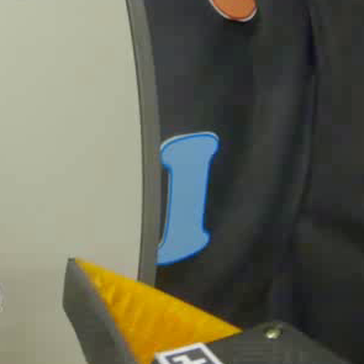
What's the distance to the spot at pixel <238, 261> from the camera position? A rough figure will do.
About 1.03 m
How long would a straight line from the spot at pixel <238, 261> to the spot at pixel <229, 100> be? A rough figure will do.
About 0.45 m
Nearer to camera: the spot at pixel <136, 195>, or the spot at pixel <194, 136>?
The spot at pixel <136, 195>
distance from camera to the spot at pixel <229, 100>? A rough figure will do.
About 0.89 m
